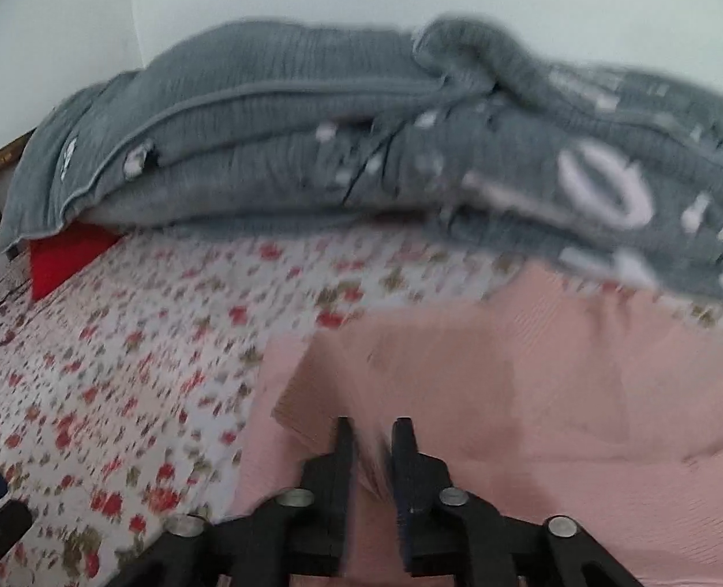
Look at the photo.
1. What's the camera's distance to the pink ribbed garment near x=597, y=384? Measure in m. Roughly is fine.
About 0.19 meters
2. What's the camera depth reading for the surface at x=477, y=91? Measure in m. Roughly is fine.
About 0.30 meters
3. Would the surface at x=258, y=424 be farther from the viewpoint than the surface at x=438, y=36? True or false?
False
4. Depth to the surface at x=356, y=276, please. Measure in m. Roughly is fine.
About 0.32 meters
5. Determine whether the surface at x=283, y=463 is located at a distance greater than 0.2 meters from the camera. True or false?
False
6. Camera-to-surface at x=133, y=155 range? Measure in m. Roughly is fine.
About 0.36 meters
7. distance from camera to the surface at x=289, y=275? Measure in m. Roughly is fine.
About 0.35 meters
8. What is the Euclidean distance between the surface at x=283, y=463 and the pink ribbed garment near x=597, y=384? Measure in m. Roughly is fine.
About 0.19 meters
